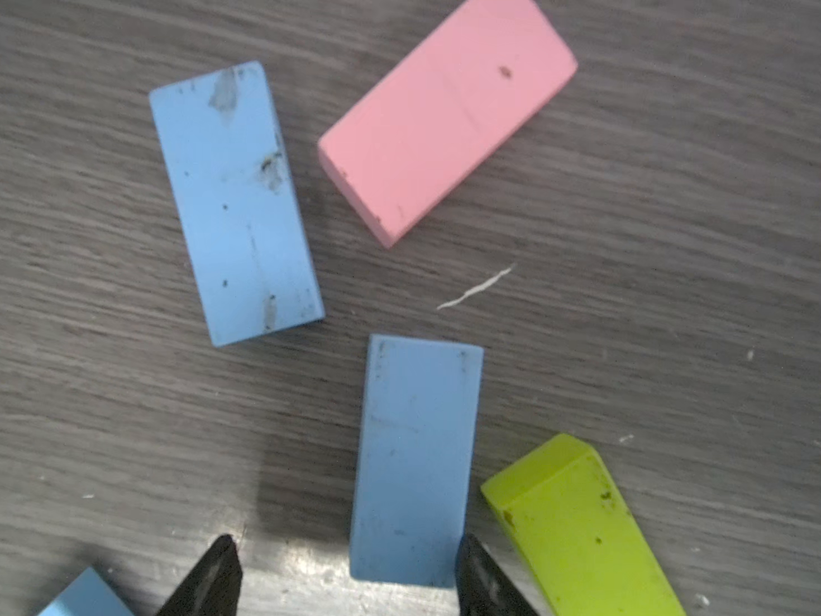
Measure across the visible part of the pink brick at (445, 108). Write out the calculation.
Physical size ≈ 2.8 cm
Edge pixels: (401, 61), (489, 156)
Apparent size = √((489 - 401)² + (156 - 61)²) = 129 px
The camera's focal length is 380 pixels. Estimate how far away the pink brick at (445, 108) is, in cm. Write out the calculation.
Depth = focal length · physical size / apparent size = 380 · 2.8 / 129 = 8.2 cm
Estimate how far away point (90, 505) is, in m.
0.113
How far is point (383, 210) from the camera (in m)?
0.091
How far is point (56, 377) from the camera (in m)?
0.111
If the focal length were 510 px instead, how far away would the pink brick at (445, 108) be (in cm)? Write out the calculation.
Depth = focal length · physical size / apparent size = 510 · 2.8 / 129 = 11.1 cm
